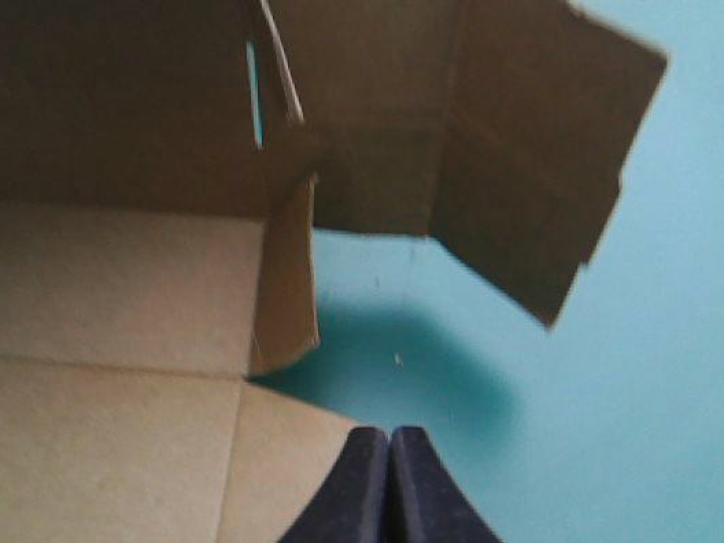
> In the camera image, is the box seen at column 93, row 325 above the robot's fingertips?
Yes.
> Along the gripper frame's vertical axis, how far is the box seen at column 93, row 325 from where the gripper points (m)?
Shift 0.091 m down.
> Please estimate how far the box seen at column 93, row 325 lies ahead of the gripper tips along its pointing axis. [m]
0.282 m more.
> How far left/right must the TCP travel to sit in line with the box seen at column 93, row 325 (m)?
From here, 0.178 m to the left.
